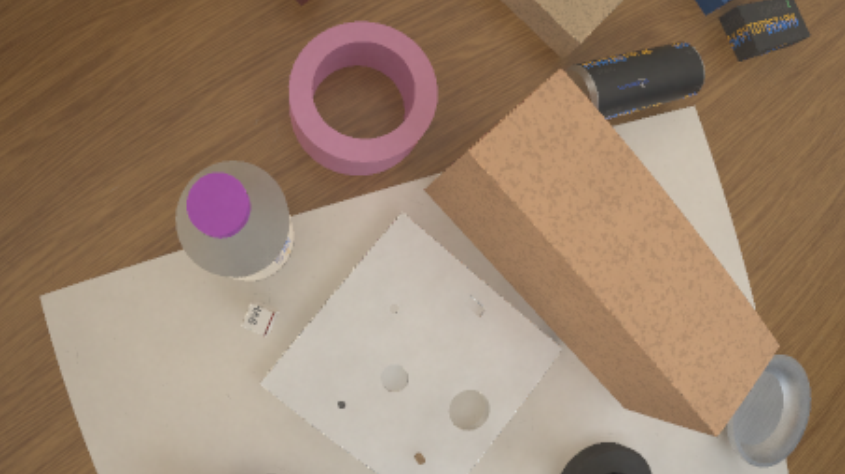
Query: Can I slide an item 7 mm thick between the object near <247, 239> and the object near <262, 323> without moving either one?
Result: yes
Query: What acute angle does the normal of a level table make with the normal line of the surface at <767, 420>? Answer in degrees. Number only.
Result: 1
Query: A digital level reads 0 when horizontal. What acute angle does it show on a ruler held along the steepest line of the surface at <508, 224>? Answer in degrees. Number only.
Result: 90
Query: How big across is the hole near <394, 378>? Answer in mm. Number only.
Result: 21
